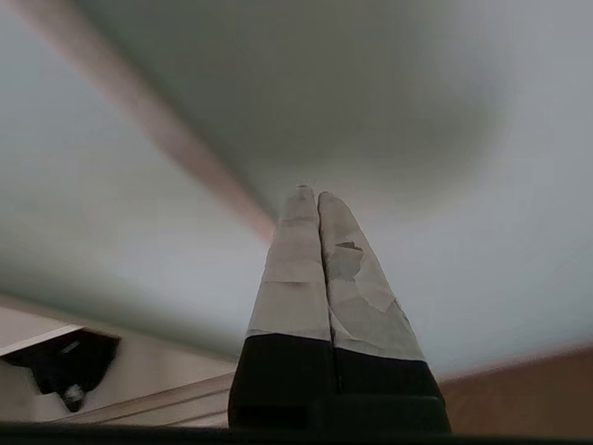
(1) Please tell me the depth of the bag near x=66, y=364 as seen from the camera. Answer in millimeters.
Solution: Roughly 891 mm
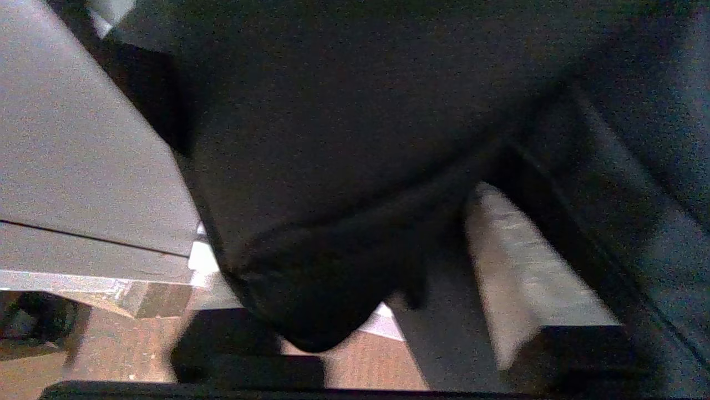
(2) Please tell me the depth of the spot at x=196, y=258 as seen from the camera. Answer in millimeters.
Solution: Roughly 247 mm
